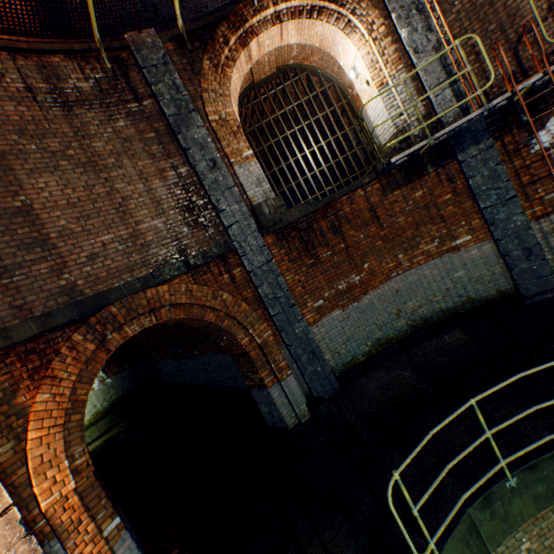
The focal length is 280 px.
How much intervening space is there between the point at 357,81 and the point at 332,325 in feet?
20.3

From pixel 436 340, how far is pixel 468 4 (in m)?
7.18

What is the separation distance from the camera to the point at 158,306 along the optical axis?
5402mm

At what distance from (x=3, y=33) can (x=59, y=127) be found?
1.72 m

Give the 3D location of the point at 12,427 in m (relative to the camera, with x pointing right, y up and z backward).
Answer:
(-3.54, -2.01, -3.70)

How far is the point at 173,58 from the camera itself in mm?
6434

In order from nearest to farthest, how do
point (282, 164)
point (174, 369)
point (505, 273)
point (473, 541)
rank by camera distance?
point (473, 541) → point (505, 273) → point (282, 164) → point (174, 369)

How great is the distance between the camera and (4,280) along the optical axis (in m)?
4.16

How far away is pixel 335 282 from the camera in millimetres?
7016

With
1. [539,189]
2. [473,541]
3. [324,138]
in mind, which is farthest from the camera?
[324,138]

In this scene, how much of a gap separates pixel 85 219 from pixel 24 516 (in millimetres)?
4423

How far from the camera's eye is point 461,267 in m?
6.78

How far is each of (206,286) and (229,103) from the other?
4.48m

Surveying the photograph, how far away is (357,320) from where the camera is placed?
709 centimetres

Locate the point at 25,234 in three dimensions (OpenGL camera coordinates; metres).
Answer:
(-4.10, 0.70, -4.51)

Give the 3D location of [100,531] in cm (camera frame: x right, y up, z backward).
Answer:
(-249, -360, -391)

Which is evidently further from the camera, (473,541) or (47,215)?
(47,215)

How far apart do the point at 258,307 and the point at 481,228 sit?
5.56 metres

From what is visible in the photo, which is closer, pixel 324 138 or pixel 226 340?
pixel 226 340

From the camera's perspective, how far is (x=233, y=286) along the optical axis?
20.8 feet

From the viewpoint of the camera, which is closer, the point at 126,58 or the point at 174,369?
the point at 126,58

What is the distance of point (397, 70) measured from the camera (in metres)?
6.22

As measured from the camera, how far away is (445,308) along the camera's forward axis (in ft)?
23.0
